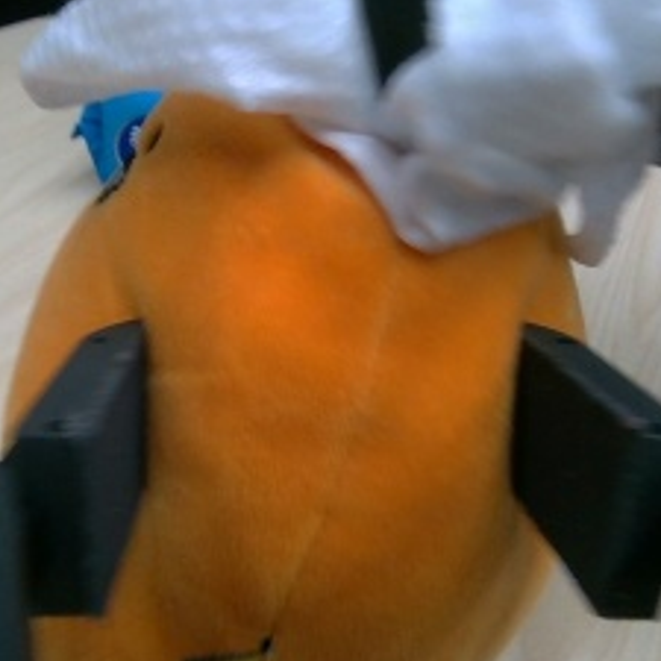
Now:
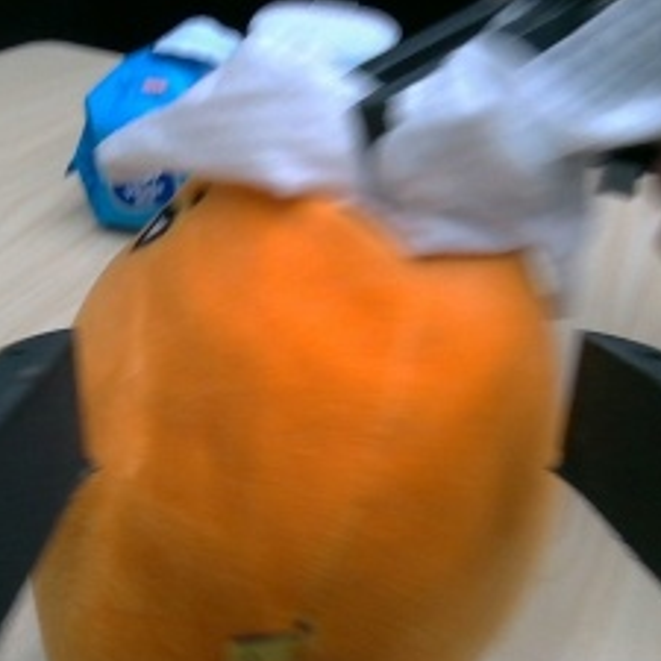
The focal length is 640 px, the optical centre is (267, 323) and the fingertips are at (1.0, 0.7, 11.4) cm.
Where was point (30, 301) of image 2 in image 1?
[34, 265]
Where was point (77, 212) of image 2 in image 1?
[84, 179]
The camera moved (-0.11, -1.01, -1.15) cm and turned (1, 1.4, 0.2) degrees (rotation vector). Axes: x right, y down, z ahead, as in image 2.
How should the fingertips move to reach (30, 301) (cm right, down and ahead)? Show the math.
Match in image 1: (34, 265)
Lens distortion: small
Without the rotation = (34, 265) rotated by (-1, -1.4, -0.2) degrees = (16, 277)
Parallax in y = 277 - 301 = -24 px
Pixels from centre = 277 - 323 = -46 px
Depth = (focal length * move down - pixels from centre * move ahead) / parallax = (640 * (-1.01) - (-46) * (-1.15)) / (-24) = (-646.4 - 52.9) / (-24) = -699.3 / (-24) = 29.1 cm
Right of the camera = (x - centre x) * depth / focal length = (30 - 267) * 29.1 / 640 = -10.8 cm
Down from the camera = (y - centre y) * depth / focal length = (301 - 323) * 29.1 / 640 = -1.0 cm
From the fingertips = (right, down, depth) - fingertips = (-10.8, -1.0, 29.1) - (1.0, 0.7, 11.4) = (-11.8, -1.7, 17.7) cm
If I closed now, would that point be between the fingertips? no
